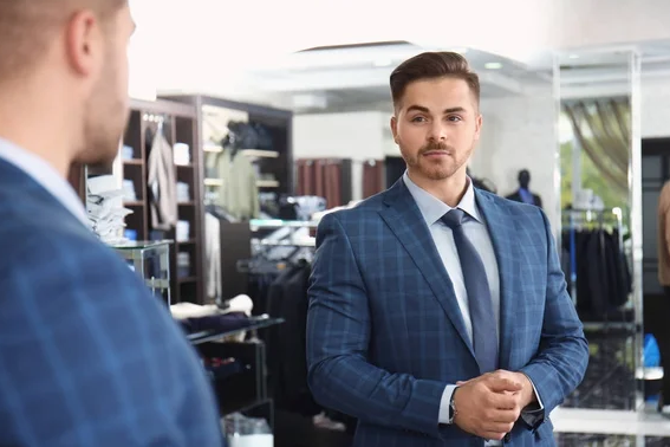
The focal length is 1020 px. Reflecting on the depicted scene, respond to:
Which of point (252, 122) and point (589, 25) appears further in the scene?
point (252, 122)

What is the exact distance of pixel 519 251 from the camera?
195 centimetres

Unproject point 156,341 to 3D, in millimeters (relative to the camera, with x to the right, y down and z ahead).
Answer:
(-112, 74, 639)

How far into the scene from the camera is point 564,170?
7.64 m

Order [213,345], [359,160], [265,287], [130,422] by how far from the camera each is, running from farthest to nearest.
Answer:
[359,160] → [265,287] → [213,345] → [130,422]

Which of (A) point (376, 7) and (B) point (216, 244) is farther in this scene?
(B) point (216, 244)

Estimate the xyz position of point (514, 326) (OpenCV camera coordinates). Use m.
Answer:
(0.33, 0.19, 1.87)

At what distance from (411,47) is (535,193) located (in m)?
4.28

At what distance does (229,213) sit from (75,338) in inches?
429

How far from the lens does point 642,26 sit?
288 inches

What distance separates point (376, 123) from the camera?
42.1 ft

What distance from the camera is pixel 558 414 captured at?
739cm

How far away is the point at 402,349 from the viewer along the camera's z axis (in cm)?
185

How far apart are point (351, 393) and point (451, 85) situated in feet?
2.11

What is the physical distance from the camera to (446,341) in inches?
72.4

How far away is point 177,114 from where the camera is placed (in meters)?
10.4

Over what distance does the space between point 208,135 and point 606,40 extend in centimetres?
520

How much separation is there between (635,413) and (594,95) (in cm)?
233

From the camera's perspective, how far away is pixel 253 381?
4911mm

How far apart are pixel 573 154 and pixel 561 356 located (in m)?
5.92

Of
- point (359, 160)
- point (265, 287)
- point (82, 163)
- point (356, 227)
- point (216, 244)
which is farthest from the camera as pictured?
point (359, 160)

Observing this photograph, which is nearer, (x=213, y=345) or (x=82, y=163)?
(x=82, y=163)

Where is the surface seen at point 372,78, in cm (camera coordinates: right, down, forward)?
(40, -152, 1070)
